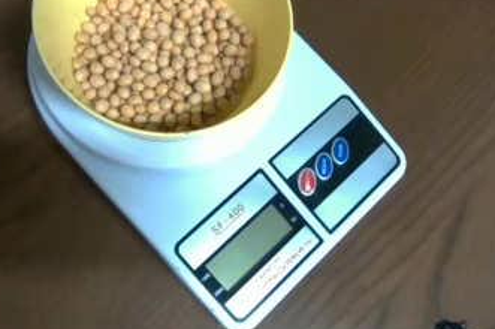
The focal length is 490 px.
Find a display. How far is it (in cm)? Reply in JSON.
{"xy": [266, 231], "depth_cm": 27.1}
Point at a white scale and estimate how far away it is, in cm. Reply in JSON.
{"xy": [243, 207], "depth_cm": 27.0}
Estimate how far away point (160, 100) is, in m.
0.247
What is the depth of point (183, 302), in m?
0.273
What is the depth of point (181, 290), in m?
0.275
